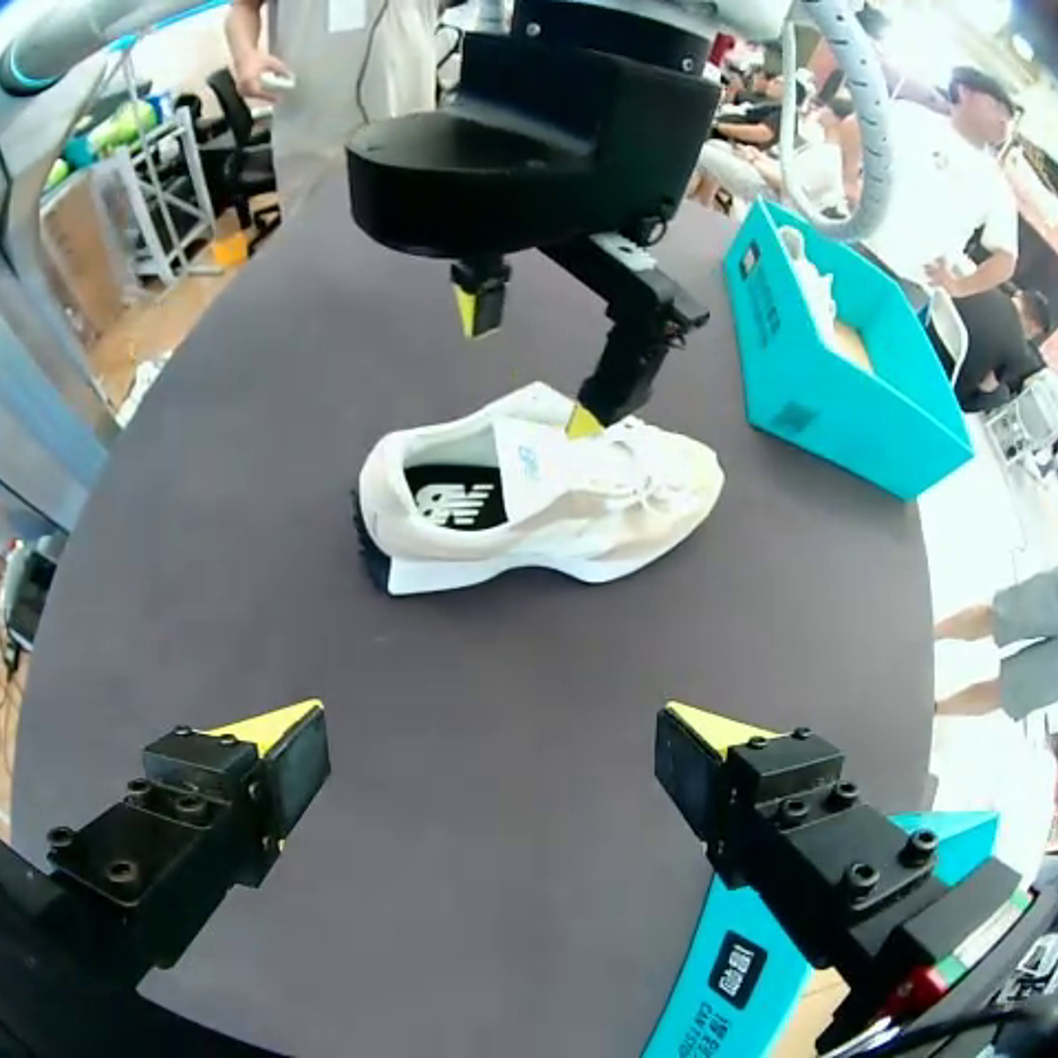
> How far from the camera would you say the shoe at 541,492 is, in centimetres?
28.7
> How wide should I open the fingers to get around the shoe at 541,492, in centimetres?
12.6
